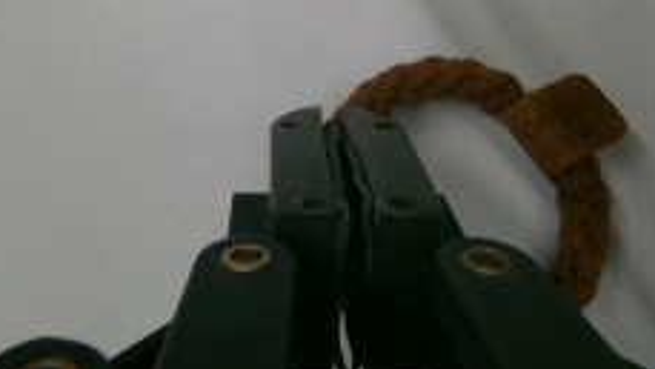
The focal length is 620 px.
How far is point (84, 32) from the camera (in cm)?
13.9
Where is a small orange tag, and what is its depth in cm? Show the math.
Position in the image: (564, 121)
Opposite edges: (522, 145), (607, 98)
Size in the image = √((607 − 522)² + (145 − 98)²) = 97 px
Real size ≈ 1.7 cm
Depth = focal length × real size / size in the image = 620 × 1.7 / 97 = 10.9 cm
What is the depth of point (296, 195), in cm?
8.0
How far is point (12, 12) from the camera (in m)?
0.144
